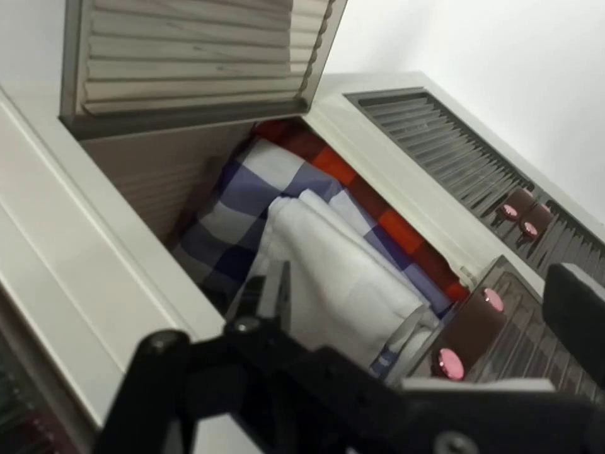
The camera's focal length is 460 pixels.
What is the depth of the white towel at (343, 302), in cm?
39.8
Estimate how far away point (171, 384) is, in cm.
9.4
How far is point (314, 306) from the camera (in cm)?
40.3
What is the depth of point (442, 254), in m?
0.358
